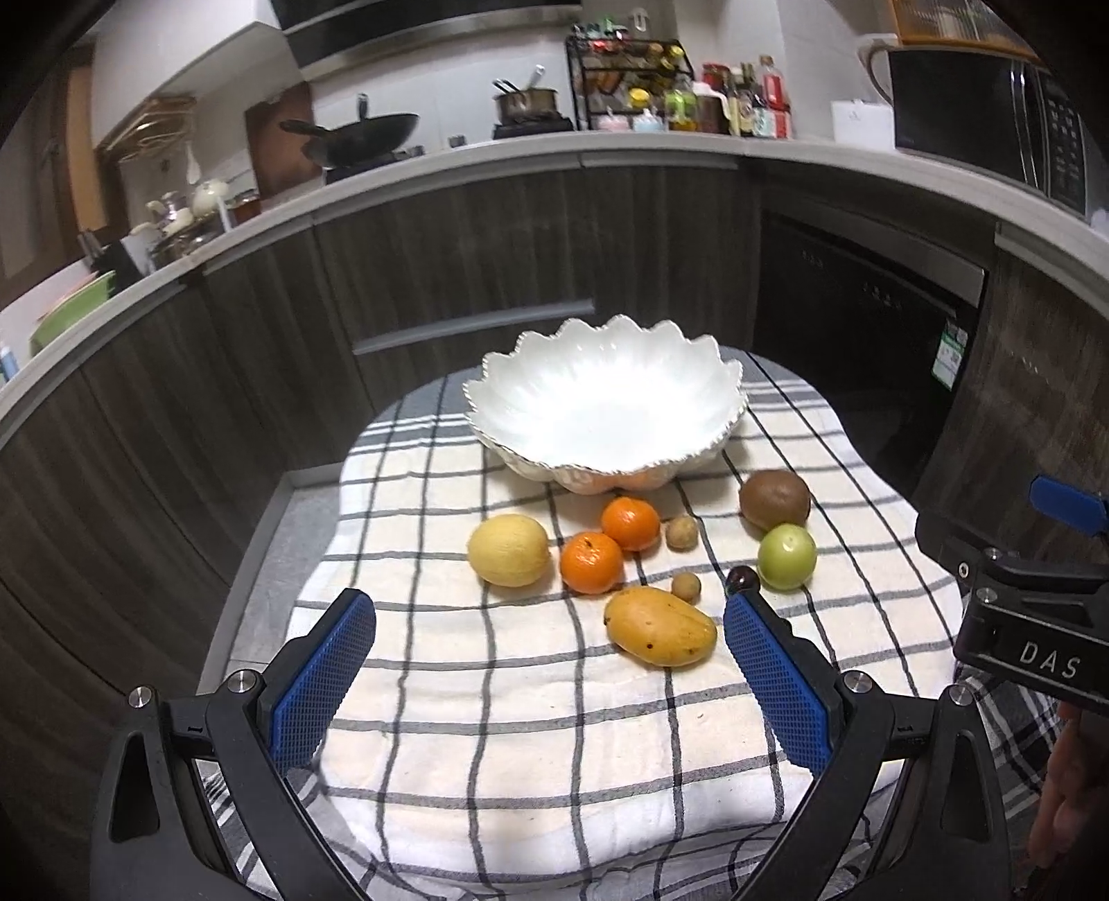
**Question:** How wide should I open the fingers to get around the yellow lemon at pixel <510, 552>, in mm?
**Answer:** It measures about 60 mm.

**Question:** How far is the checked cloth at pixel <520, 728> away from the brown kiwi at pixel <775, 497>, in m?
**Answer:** approx 0.248 m

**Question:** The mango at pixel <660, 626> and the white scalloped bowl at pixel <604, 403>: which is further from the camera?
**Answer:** I'd go with the white scalloped bowl.

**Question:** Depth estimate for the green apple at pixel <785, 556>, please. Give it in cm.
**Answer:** The depth is 26.5 cm.

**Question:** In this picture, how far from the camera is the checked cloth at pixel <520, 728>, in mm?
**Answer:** Depth: 231 mm.

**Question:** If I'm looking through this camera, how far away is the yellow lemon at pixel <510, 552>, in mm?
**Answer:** I'd estimate 292 mm.

